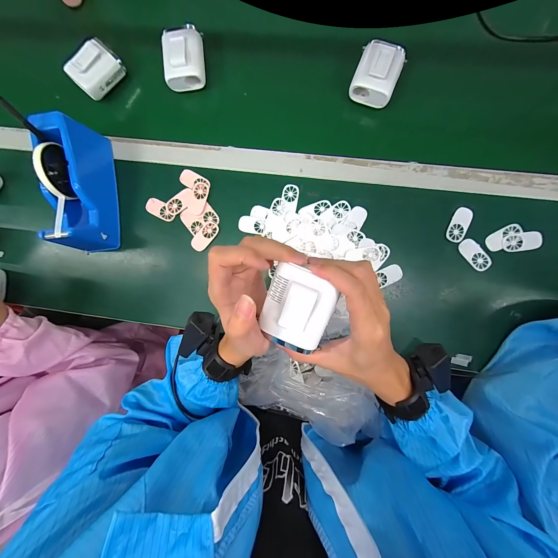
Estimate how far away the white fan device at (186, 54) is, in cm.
43.0
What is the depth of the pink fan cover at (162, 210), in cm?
46.0
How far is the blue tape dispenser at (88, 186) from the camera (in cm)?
41.8
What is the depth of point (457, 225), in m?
0.414
